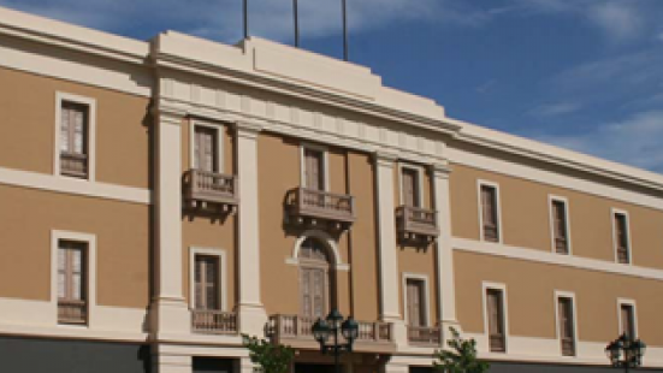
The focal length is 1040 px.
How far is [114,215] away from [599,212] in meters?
23.4

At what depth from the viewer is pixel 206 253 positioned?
30173mm

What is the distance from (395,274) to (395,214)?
210 centimetres

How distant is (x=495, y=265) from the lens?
39.1 m

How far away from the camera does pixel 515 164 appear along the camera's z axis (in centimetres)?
4134

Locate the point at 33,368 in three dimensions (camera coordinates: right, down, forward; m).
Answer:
(-7.65, 4.68, 25.97)

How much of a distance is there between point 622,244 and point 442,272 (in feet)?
40.2

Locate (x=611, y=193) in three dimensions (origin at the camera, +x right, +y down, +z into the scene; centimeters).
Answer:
(1168, 33, 4557)

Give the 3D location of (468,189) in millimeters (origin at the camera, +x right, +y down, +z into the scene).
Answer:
(4961, 135, 39050)

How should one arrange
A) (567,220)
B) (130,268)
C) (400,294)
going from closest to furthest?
(130,268), (400,294), (567,220)

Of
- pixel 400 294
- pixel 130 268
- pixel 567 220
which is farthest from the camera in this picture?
pixel 567 220

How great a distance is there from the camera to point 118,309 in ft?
92.1

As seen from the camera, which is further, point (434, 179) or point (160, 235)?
point (434, 179)

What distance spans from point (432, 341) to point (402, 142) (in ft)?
22.5

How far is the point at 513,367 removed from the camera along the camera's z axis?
38.4m

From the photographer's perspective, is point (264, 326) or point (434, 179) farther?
point (434, 179)

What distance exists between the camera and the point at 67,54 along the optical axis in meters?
28.5

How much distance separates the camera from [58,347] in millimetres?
26538

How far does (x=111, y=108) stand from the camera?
95.6ft

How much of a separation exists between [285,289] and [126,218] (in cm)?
590

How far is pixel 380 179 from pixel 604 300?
13.3 m

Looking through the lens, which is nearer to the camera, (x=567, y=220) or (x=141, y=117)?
(x=141, y=117)

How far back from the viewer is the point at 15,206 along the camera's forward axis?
26.5 metres
